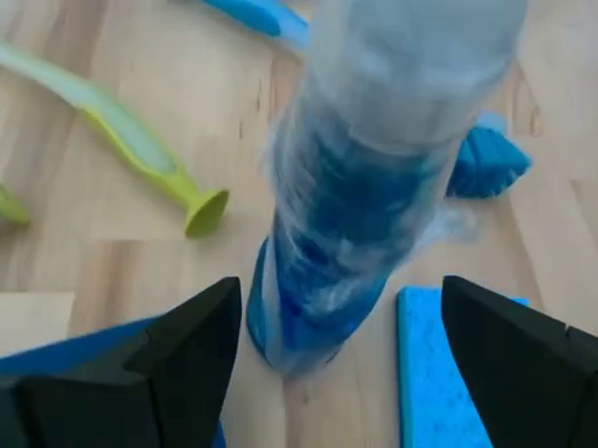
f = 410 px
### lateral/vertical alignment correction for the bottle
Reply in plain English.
Pointing the fingers straight at the bottle calls for a shift of 0.4 centimetres to the right and 5.9 centimetres up.

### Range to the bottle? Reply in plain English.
The estimated depth of the bottle from the camera is 5.5 centimetres.

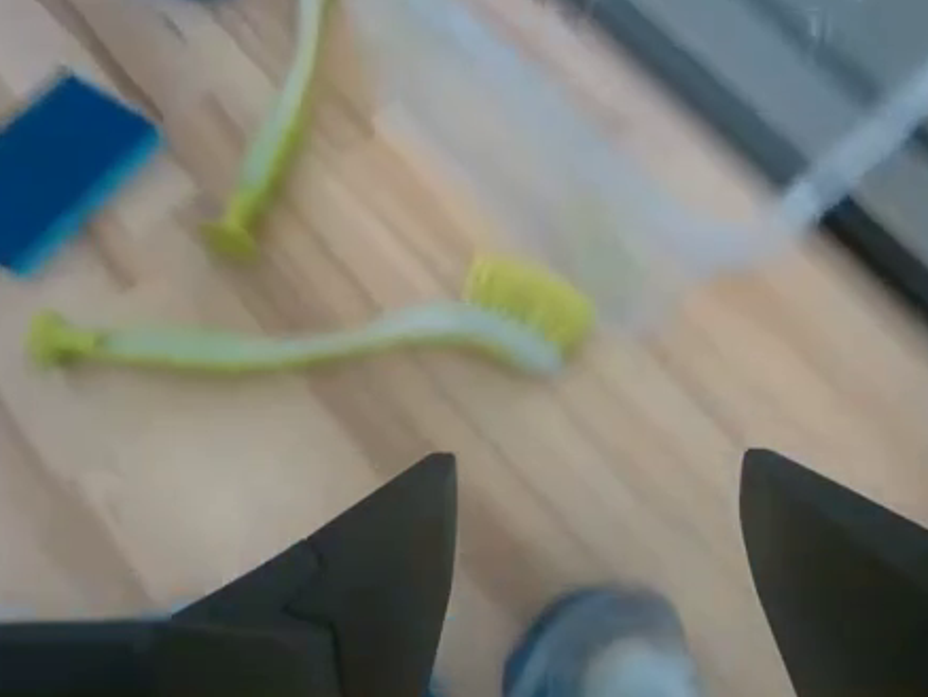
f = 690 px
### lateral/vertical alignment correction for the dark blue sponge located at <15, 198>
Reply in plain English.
Pointing the fingers straight at the dark blue sponge located at <15, 198> calls for a shift of 27.8 centimetres to the left and 1.2 centimetres up.

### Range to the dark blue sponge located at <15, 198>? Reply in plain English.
The estimated depth of the dark blue sponge located at <15, 198> from the camera is 34.7 centimetres.

